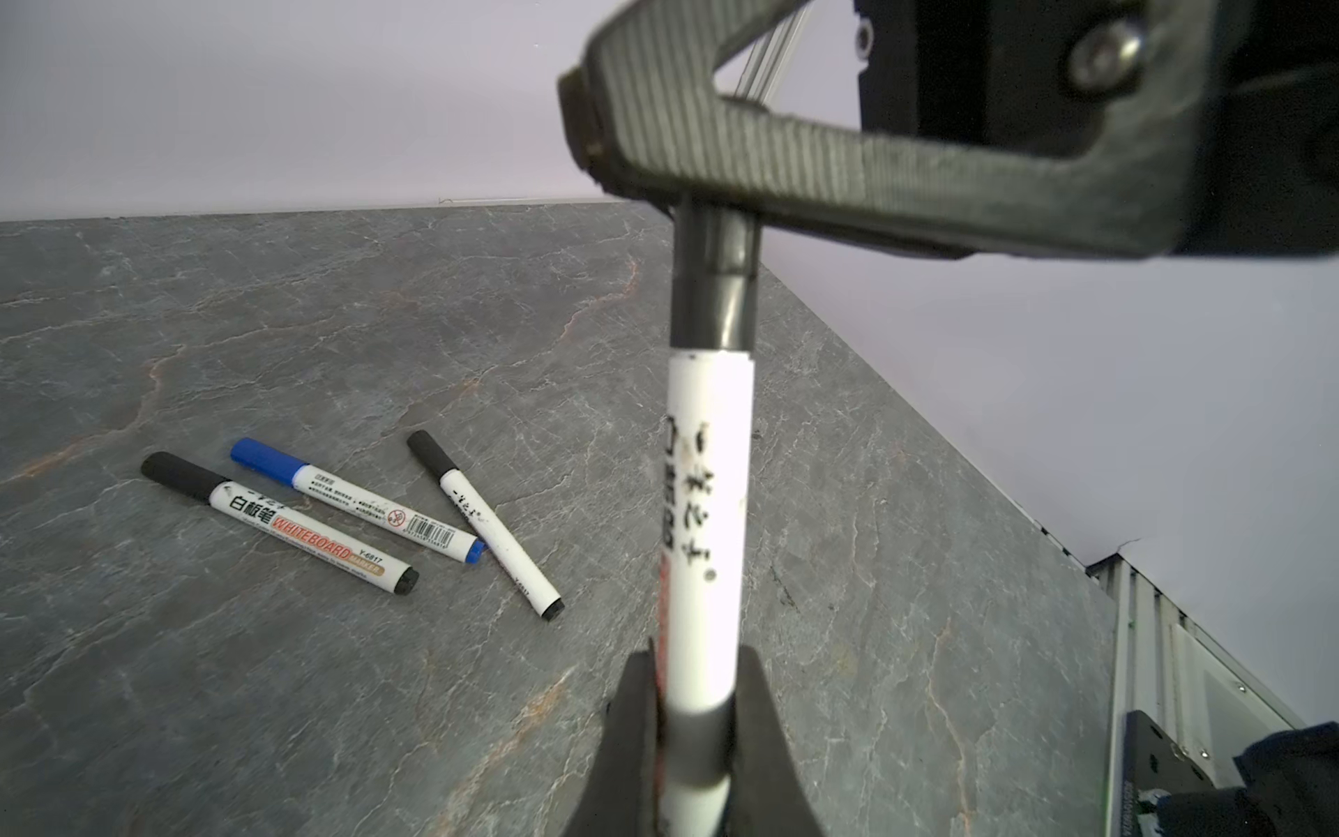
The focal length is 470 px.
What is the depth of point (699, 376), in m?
0.061
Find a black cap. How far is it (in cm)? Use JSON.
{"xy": [164, 466], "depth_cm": 23.2}
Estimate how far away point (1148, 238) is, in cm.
6.3
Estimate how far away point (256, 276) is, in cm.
33.3
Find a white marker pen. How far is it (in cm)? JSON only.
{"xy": [244, 503], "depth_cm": 23.4}
